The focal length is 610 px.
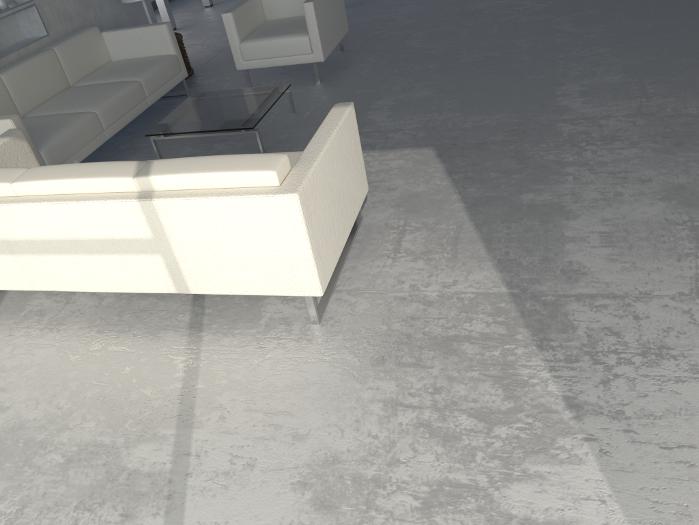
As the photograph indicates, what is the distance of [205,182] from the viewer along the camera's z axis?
7.03ft

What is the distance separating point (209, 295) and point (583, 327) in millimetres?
1534

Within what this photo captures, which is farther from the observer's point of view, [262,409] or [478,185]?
[478,185]

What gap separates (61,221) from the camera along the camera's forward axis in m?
2.34

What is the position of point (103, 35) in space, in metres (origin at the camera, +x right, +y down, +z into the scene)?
(-1.98, -1.83, 4.87)

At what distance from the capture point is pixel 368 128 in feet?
12.6

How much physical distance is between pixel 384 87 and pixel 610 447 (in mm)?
3285

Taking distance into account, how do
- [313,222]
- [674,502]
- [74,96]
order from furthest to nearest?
1. [74,96]
2. [313,222]
3. [674,502]

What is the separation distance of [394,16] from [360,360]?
4.76 metres

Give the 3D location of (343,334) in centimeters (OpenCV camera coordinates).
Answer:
(-2, 27, 229)

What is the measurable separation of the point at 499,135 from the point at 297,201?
1822 millimetres

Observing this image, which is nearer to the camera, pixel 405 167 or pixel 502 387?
pixel 502 387

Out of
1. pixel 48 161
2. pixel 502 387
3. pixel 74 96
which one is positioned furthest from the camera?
pixel 74 96

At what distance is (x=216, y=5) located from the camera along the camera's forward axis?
321 inches

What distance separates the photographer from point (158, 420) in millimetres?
2099

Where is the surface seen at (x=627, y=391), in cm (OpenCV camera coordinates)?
(85, 39, 185)

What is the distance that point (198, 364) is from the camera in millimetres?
2296

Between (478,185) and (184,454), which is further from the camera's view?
(478,185)

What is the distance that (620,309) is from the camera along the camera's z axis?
7.03 ft

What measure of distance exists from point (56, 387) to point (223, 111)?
2261 mm

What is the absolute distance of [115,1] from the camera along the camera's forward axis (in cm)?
538

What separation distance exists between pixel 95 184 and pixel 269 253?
724 mm

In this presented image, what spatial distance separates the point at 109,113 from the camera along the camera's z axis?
4.05 meters
